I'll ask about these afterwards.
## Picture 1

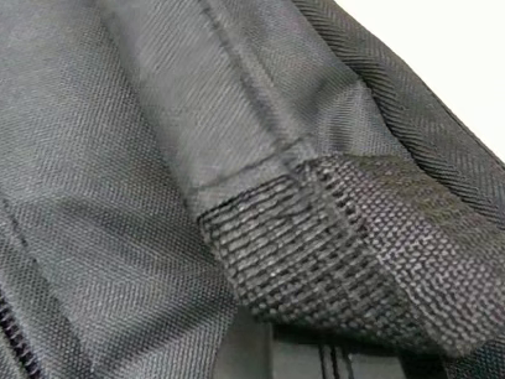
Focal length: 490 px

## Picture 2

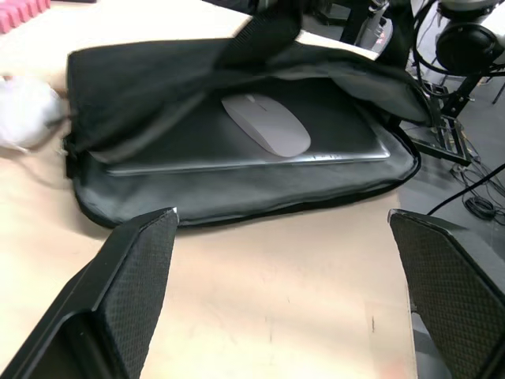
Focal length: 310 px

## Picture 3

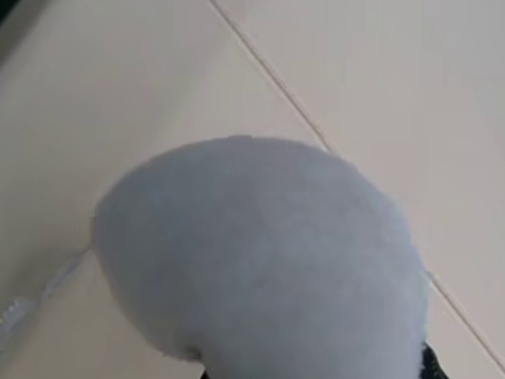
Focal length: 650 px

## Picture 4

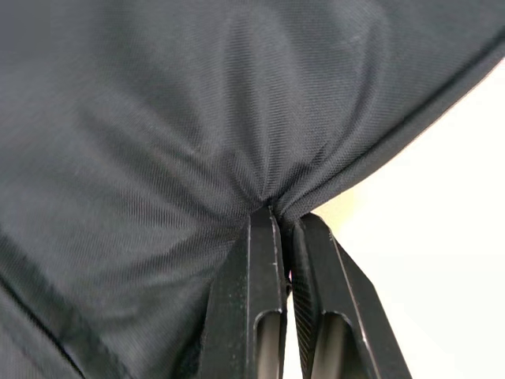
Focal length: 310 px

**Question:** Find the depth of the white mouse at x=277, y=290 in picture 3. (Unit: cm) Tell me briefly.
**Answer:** Roughly 6.1 cm from the viewpoint.

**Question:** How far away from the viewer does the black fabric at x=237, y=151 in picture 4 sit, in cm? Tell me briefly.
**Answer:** Its depth is about 9.9 cm.

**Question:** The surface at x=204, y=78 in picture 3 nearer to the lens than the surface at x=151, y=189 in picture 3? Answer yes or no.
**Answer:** No.

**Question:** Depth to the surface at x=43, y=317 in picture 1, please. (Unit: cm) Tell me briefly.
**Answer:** I'd estimate 8.6 cm.

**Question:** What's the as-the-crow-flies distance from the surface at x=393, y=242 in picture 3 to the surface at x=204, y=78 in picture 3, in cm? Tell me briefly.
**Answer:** Approximately 12.4 cm.

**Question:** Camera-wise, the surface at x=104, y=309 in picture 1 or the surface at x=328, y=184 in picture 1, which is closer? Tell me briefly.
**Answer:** The surface at x=328, y=184 in picture 1, it seems.

